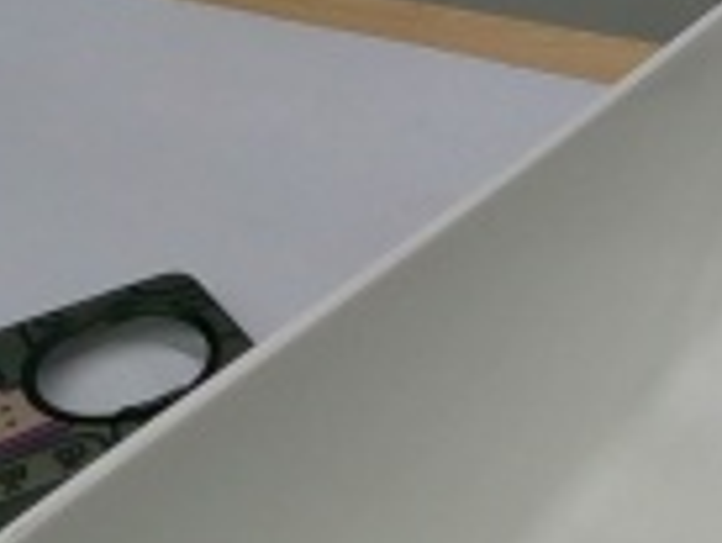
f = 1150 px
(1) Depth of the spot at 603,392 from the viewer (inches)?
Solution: ~10.7 inches
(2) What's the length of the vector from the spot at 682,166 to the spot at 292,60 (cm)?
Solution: ~29.2 centimetres
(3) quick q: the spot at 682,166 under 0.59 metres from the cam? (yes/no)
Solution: Yes
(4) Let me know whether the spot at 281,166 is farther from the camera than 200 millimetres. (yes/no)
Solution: Yes
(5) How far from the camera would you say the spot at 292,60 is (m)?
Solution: ~0.535 metres
